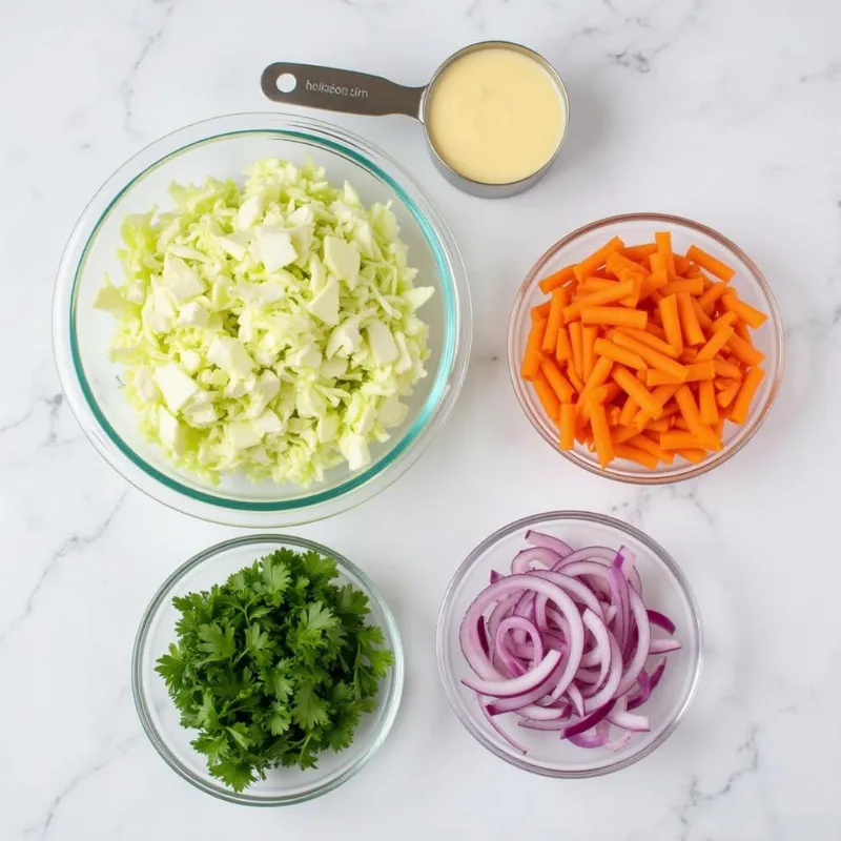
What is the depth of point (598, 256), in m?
0.59
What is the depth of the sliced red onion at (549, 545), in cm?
62.0
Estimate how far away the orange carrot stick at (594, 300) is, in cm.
57.9
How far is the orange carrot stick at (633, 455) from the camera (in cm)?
59.6
